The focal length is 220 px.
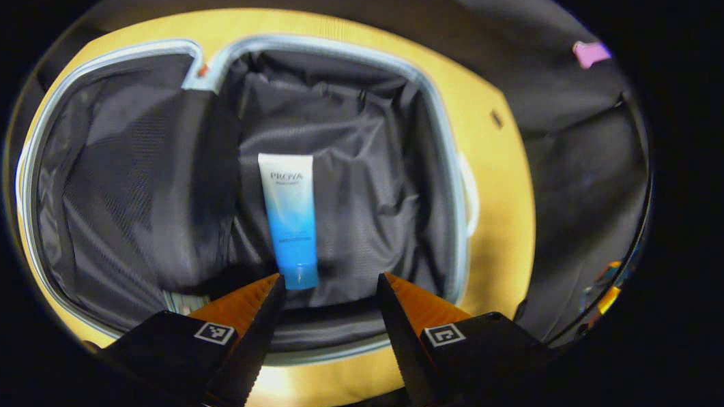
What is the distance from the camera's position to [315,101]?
190 mm

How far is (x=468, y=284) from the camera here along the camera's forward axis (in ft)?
1.027

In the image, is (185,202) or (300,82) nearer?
(185,202)

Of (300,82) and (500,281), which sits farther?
(500,281)

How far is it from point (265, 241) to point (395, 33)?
1.395 feet

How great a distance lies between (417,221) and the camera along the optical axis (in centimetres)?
22.3

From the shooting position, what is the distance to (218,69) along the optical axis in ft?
0.313

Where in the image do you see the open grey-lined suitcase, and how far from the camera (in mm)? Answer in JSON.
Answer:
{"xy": [381, 166], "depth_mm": 222}

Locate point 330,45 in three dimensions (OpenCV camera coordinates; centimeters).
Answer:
(-2.3, -16.0, 14.3)

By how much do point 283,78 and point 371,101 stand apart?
10.2 centimetres

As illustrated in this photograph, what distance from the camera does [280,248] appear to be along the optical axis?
15.2cm

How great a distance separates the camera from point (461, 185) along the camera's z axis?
0.192m

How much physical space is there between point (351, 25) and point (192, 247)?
38.8cm

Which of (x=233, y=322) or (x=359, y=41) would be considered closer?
(x=233, y=322)

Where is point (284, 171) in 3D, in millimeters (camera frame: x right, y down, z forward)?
(-63, -29, 166)

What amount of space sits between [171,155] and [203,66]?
0.253 ft

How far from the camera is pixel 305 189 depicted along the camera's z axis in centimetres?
16.8

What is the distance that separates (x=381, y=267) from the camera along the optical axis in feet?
0.694
